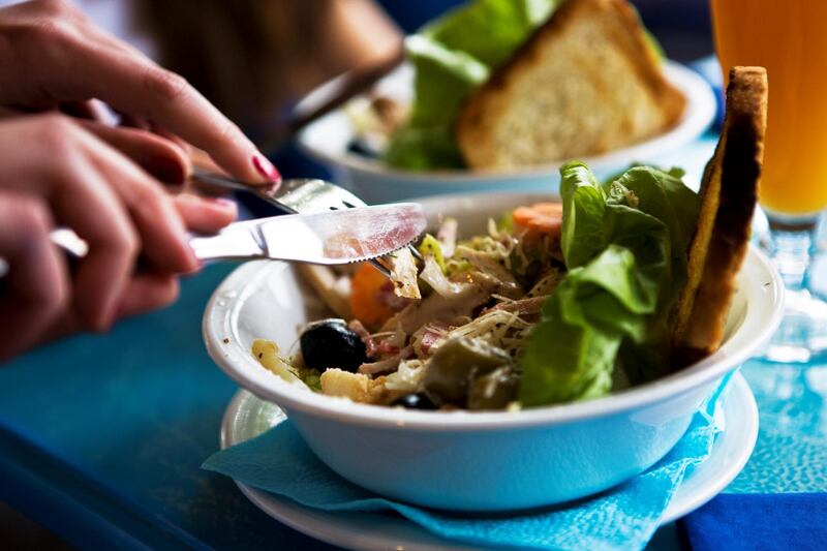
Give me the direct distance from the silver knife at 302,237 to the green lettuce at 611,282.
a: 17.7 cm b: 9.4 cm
b

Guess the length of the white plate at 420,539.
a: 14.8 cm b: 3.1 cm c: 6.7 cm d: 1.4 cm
a

